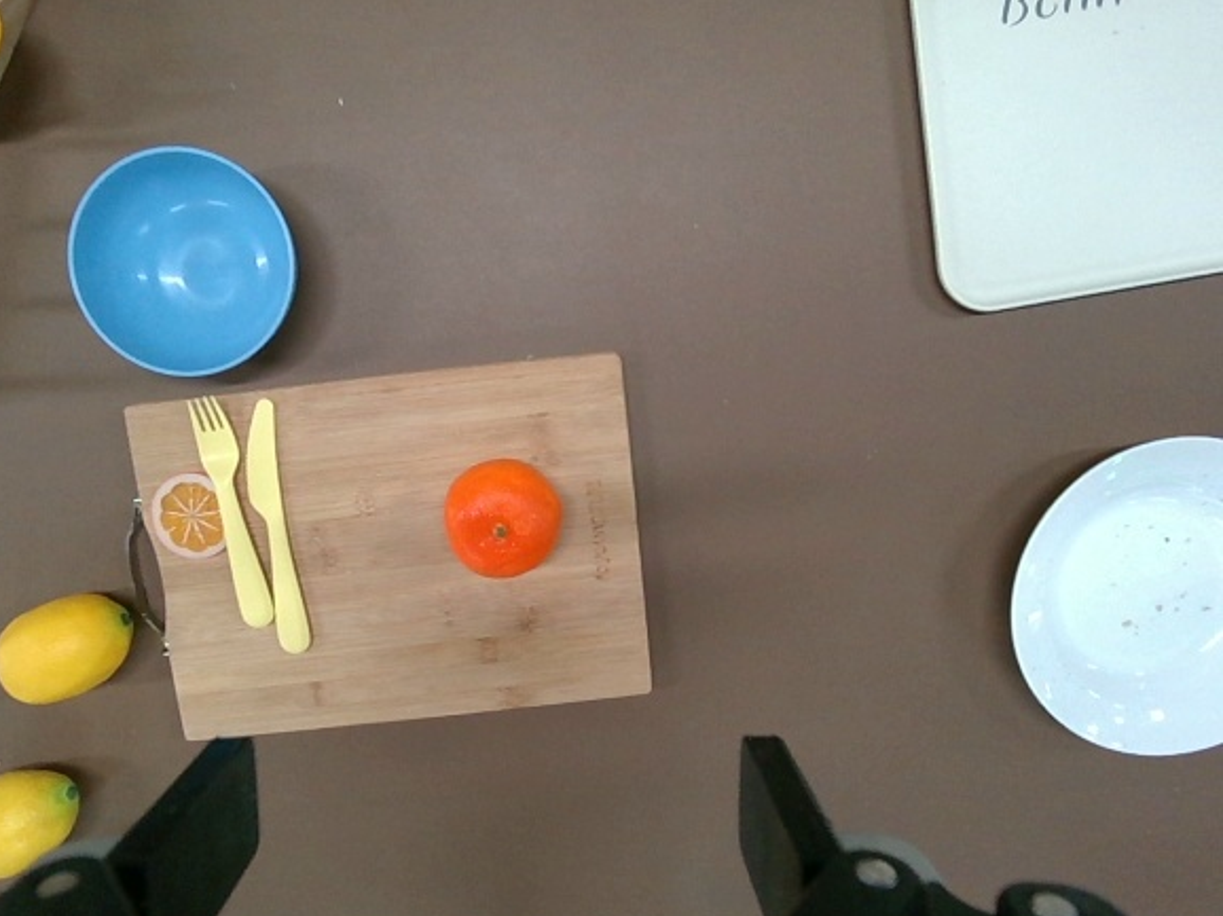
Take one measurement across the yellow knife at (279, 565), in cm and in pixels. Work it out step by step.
True span ~ 16.9 cm
Endpoints: (254, 406), (294, 652)
Span in the image = sqrt((294 - 254)**2 + (652 - 406)**2) = 249 px
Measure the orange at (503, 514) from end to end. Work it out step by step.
True span ~ 7.2 cm
Endpoints: (503, 460), (503, 576)
Span in the image = 576 - 460 = 116 px
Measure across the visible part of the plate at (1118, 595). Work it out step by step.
True span ~ 21.2 cm
Endpoints: (1117, 453), (1117, 749)
Span in the image = 749 - 453 = 296 px
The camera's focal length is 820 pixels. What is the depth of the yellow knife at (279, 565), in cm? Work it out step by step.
Depth = focal length * true span / span in the image = 820 * 16.9 / 249 = 55.7 cm
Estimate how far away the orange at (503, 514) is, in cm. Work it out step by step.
Depth = focal length * true span / span in the image = 820 * 7.2 / 116 = 50.9 cm
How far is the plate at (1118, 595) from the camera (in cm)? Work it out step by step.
Depth = focal length * true span / span in the image = 820 * 21.2 / 296 = 58.7 cm
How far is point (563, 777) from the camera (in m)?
0.59
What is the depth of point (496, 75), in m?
0.52
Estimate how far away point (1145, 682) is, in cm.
58.1
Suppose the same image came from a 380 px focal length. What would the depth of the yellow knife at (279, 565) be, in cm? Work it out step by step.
Depth = focal length * true span / span in the image = 380 * 16.9 / 249 = 25.8 cm
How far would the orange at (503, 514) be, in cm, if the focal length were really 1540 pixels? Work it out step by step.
Depth = focal length * true span / span in the image = 1540 * 7.2 / 116 = 95.6 cm
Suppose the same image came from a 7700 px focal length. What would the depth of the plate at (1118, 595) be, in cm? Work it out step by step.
Depth = focal length * true span / span in the image = 7700 * 21.2 / 296 = 551.5 cm
